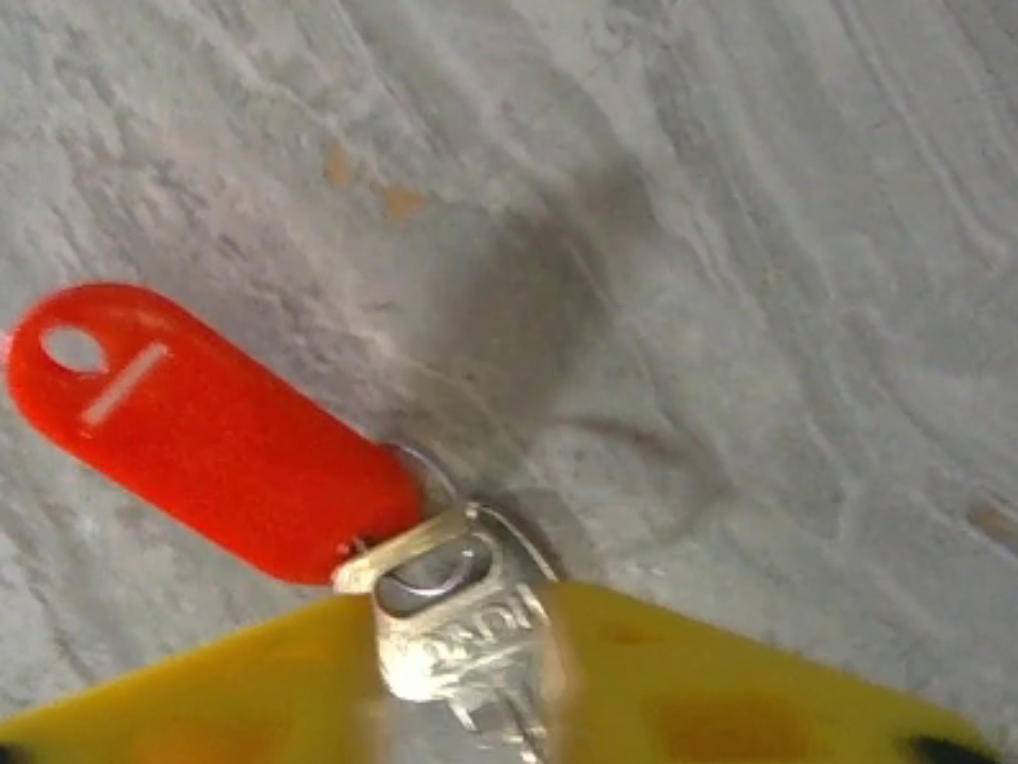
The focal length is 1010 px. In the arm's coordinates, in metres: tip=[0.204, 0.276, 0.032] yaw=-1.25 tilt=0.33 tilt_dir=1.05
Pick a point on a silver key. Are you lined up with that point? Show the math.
Silver key: at (465, 629)
Going straight down, the gripper lands at: (502, 543)
Offset right in the picture ≈ -0.005 m
Offset up in the picture ≈ -0.011 m
Picture right, in the arm's axes = (cos(yaw), sin(yaw)) = (cos(-1.25), sin(-1.25)) = (0.315, -0.949)
Picture up, in the arm's axes = (-sin(yaw), cos(yaw)) = (0.949, 0.315)
Move = offset right * picture right + offset up * picture up = -0.005 * (0.315, -0.949) + (-0.011) * (0.949, 0.315) = (-0.012, 0.001) m
Target = tip + move = (0.204, 0.276) + (-0.012, 0.001) = (0.192, 0.277) m
Distance to move = sqrt((-0.012)^2 + 0.001^2) = 0.012 m
Lined up (within 0.02 m)? 0.012 < 0.02, so yes
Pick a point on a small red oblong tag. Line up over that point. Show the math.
Small red oblong tag: at (208, 431)
Going straight down, the gripper lands at: (502, 543)
Offset right in the picture ≈ -0.028 m
Offset up in the picture ≈ 0.017 m
Picture right, in the arm's axes = (cos(yaw), sin(yaw)) = (cos(-1.25), sin(-1.25)) = (0.315, -0.949)
Picture up, in the arm's axes = (-sin(yaw), cos(yaw)) = (0.949, 0.315)
Move = offset right * picture right + offset up * picture up = -0.028 * (0.315, -0.949) + 0.017 * (0.949, 0.315) = (0.007, 0.032) m
Target = tip + move = (0.204, 0.276) + (0.007, 0.032) = (0.211, 0.308) m
Distance to move = sqrt(0.007^2 + 0.032^2) = 0.033 m
Already lined up (within 0.02 m)? 0.033 >= 0.02, so no
